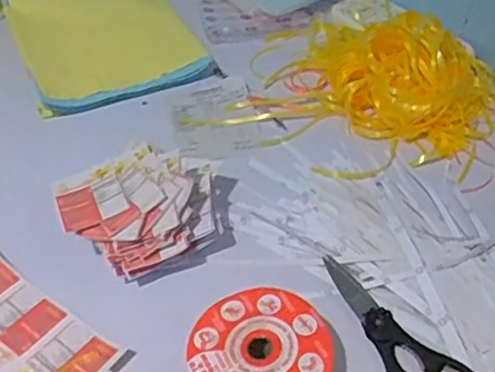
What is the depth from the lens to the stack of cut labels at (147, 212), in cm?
60.1
